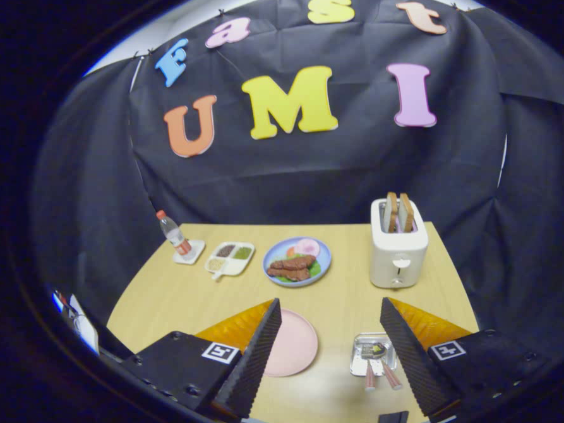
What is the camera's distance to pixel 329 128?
67.1 centimetres

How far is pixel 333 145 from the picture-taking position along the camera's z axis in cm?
69.8

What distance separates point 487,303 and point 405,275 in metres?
0.757

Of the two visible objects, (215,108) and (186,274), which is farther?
(215,108)

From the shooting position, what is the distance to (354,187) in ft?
2.483

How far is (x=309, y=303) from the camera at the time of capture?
45.1cm

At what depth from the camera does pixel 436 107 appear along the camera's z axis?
1.590ft

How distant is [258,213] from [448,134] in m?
0.889

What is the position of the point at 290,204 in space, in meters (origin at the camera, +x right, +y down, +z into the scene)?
(0.037, -0.032, 0.867)

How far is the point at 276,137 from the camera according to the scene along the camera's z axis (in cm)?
74.2

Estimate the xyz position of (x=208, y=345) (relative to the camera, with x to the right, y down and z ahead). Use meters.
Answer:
(-0.044, 0.073, 0.074)

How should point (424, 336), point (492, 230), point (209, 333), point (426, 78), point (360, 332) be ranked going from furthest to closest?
point (492, 230), point (426, 78), point (360, 332), point (209, 333), point (424, 336)

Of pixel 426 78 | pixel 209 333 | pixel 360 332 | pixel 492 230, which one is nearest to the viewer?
pixel 209 333

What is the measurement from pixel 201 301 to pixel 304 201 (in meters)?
0.588

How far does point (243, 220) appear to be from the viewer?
3.195 ft

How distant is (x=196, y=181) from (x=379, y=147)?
83.3cm

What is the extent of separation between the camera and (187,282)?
58.9 cm

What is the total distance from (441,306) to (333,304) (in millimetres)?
271

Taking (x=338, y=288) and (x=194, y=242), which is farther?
(x=194, y=242)

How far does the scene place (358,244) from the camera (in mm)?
606

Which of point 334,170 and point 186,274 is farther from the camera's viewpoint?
point 334,170

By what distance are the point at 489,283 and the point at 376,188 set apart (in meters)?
0.795

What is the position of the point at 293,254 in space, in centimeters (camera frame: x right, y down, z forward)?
(3.1, 14.8, 60.2)
